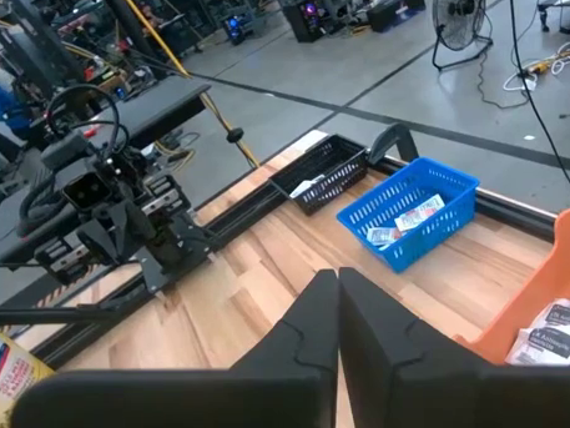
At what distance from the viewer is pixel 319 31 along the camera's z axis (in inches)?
196.97

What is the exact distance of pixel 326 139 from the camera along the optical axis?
758 millimetres

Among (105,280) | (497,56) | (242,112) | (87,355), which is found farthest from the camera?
(242,112)

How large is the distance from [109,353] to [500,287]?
0.567 m

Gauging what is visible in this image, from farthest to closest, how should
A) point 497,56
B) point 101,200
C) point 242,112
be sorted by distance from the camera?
point 242,112
point 497,56
point 101,200

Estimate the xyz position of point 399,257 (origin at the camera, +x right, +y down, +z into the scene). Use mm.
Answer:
(138, 52, 479)

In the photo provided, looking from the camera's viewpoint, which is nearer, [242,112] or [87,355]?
[87,355]

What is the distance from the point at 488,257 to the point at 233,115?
4.050 m

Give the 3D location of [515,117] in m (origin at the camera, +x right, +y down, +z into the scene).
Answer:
(1.208, -0.502, 2.056)

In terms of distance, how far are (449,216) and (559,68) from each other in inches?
93.04

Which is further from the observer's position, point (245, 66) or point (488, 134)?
point (245, 66)

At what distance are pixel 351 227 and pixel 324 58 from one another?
4.246m

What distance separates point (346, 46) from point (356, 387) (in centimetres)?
469.4

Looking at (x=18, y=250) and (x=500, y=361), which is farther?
(x=18, y=250)

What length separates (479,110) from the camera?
2.262 metres

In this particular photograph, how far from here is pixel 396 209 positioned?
57.1cm

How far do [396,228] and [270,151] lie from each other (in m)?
2.658

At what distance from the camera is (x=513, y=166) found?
5.860ft

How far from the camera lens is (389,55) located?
3.556m

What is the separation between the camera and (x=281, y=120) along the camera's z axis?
11.570 feet

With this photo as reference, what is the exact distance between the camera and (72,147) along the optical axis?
19.98 inches

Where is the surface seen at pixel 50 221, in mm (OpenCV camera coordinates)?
(-614, 20, 1076)

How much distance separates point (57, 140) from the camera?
525mm
